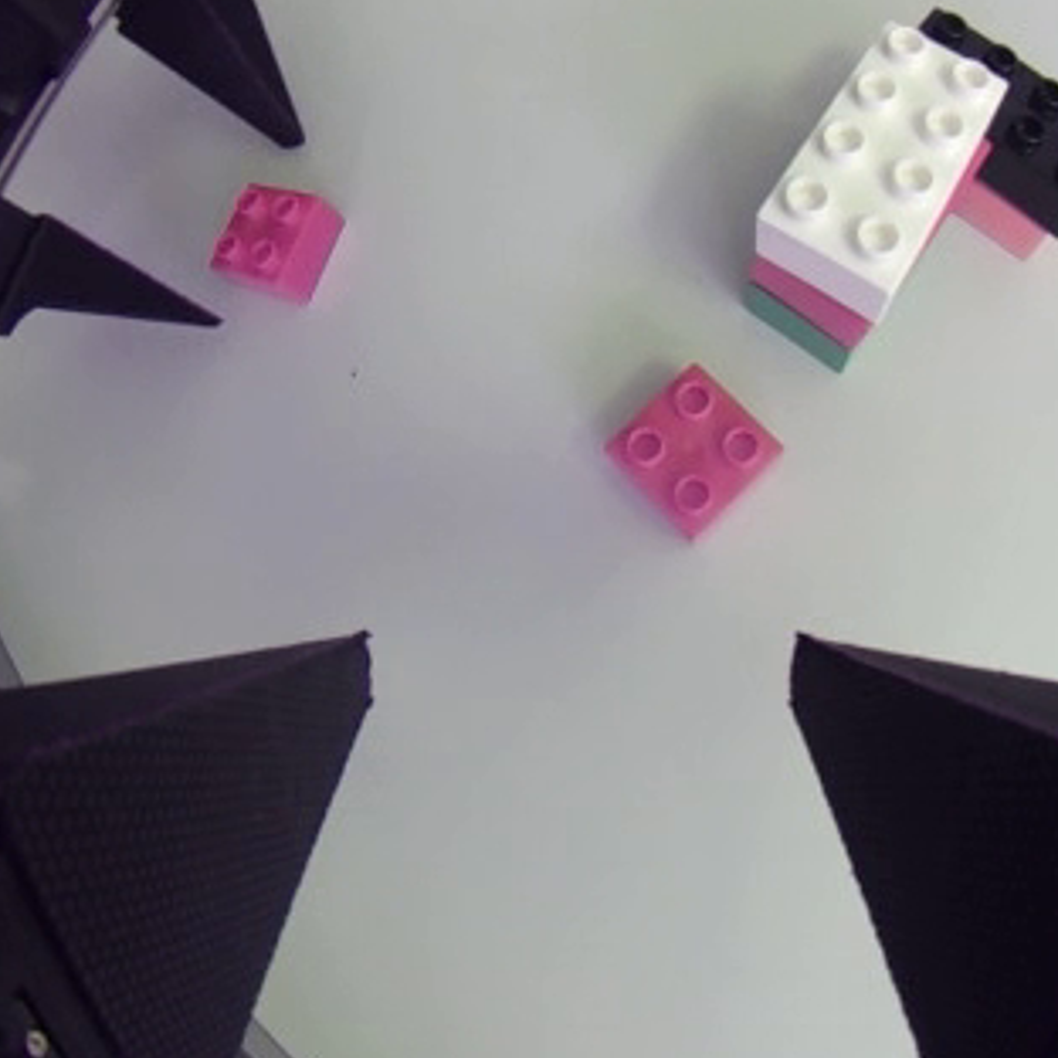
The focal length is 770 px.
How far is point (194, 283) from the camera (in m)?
0.244
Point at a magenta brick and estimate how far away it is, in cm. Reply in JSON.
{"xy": [693, 449], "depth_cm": 19.0}
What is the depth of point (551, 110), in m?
0.231
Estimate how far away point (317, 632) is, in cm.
21.2
